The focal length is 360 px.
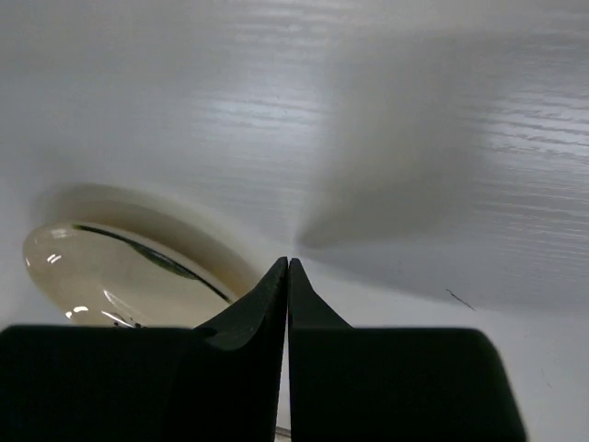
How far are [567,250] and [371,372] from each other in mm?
124

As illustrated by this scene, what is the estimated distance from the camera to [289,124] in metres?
0.118

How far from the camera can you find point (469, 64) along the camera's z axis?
92 millimetres

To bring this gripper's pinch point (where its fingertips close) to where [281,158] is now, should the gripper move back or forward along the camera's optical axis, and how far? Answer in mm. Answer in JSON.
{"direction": "back", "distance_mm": 21}

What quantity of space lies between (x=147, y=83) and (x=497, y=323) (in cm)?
17.1

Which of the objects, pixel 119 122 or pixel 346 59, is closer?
pixel 346 59

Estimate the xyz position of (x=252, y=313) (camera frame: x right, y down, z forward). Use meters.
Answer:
(-0.012, 0.023, 0.086)

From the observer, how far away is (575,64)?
86mm

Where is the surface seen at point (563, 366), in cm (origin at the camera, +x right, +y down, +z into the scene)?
(12.2, 6.9, 16.7)

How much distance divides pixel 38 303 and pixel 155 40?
281 mm

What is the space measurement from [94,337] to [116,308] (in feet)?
0.735

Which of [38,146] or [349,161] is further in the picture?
[38,146]

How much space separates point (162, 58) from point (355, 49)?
0.062m

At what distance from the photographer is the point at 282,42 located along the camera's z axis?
10.1cm

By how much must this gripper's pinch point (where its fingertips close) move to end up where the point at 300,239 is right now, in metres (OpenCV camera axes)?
(0.005, -0.010, 0.006)

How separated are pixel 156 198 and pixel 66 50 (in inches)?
2.54

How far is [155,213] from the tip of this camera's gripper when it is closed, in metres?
0.070

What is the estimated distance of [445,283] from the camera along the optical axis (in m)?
0.150

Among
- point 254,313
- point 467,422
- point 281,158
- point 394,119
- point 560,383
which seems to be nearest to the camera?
point 467,422

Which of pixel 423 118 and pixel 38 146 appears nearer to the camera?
pixel 423 118

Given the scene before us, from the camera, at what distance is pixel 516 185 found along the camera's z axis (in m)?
0.111

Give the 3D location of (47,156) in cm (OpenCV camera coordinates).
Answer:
(-11.6, -2.8, 16.2)

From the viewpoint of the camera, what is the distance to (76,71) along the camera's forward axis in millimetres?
126

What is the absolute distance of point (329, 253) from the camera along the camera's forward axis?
156 mm

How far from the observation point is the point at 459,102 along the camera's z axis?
99 millimetres

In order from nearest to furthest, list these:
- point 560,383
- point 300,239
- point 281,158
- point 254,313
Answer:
point 254,313 < point 281,158 < point 300,239 < point 560,383

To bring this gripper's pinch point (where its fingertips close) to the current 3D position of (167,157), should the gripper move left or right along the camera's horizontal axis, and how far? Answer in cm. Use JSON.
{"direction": "left", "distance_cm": 4.8}
